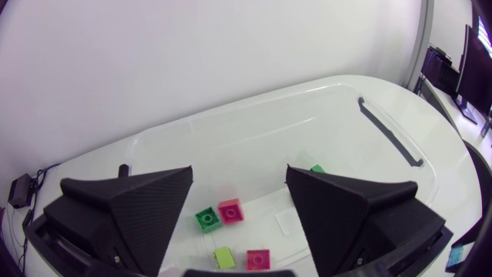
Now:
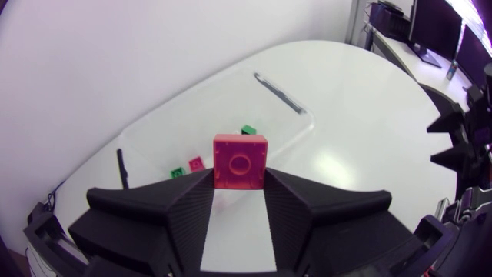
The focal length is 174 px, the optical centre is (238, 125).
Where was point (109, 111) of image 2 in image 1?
[130, 100]
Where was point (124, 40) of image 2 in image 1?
[174, 13]
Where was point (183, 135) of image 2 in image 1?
[234, 163]
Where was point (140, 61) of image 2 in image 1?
[186, 47]
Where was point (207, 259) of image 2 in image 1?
out of view
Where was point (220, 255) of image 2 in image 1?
out of view
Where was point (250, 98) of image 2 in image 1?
[335, 130]
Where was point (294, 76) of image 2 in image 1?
hidden
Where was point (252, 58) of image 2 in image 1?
[314, 81]
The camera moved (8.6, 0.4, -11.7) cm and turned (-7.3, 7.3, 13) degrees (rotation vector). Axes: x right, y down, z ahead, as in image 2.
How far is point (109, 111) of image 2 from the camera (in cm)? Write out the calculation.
Same point in image 1: (130, 100)
Lens distortion: too large to triangulate
Depth ≈ 44.0 cm
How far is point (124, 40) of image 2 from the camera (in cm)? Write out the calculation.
Same point in image 1: (174, 13)
Lens distortion: too large to triangulate
Depth ≈ 35.2 cm
